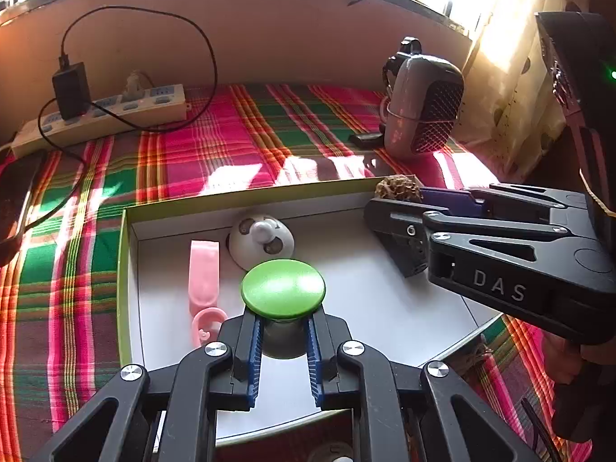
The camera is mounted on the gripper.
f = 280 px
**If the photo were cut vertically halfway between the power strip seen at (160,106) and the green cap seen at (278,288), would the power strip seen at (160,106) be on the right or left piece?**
left

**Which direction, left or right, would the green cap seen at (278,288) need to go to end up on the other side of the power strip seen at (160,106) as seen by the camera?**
left

